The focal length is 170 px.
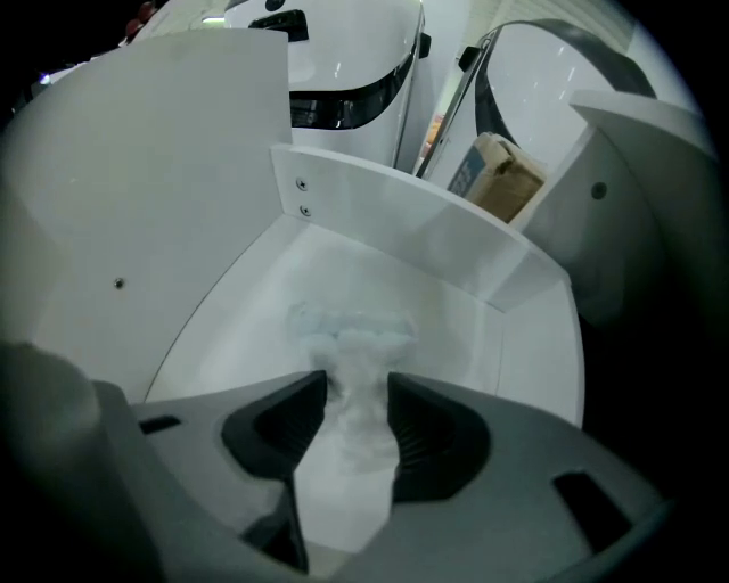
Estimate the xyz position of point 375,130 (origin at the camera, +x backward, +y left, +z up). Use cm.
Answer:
(-35.3, -4.7, 41.7)

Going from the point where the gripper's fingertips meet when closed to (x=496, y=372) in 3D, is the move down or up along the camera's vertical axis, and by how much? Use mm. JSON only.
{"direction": "down", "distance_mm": 27}

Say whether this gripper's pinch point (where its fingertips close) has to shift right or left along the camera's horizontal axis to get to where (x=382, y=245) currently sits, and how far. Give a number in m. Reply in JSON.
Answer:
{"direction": "right", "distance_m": 0.032}

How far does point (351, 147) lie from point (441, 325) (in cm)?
48.0

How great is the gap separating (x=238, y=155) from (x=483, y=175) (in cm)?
21.7

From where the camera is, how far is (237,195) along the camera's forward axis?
123mm

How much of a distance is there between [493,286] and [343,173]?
0.171 meters

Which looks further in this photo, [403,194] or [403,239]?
[403,239]

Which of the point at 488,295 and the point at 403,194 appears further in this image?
the point at 488,295

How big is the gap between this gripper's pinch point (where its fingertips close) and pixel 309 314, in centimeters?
5.8

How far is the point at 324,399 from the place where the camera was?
0.321 ft

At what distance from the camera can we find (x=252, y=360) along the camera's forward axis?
4.72 inches

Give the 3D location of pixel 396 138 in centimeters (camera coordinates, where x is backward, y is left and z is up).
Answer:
(-45.6, -13.2, 50.4)

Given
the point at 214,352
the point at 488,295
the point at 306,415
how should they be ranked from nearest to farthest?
the point at 306,415, the point at 214,352, the point at 488,295

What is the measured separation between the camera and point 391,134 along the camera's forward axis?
0.410m

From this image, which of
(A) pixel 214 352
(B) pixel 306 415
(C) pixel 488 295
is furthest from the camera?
(C) pixel 488 295

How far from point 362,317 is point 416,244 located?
8.2 centimetres

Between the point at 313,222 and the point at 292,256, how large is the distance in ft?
0.165

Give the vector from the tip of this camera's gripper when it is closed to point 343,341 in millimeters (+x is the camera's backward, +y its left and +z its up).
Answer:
(-27, 4, 12)

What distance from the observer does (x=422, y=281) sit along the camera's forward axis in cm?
16.5

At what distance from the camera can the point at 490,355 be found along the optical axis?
136 millimetres

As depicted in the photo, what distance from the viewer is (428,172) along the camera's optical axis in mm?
532

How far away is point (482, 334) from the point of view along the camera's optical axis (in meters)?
0.145

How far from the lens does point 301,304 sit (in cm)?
14.5

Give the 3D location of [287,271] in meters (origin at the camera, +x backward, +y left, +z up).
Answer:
(-0.158, 0.067, 0.017)

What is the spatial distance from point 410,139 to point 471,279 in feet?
3.310
